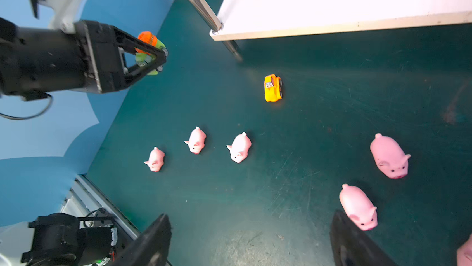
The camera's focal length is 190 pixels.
Q1. Suppose the corner pig at pixel (x=196, y=142) is moved to where the small pink plastic pig at pixel (x=360, y=209) now sits. Which way does it go in the image, left or right?
A1. right

Q2. If this photo were mirrored by mistake, on which side of the corner pig at pixel (x=196, y=142) would the small pink plastic pig at pixel (x=360, y=209) appear, left or right?
A2. left

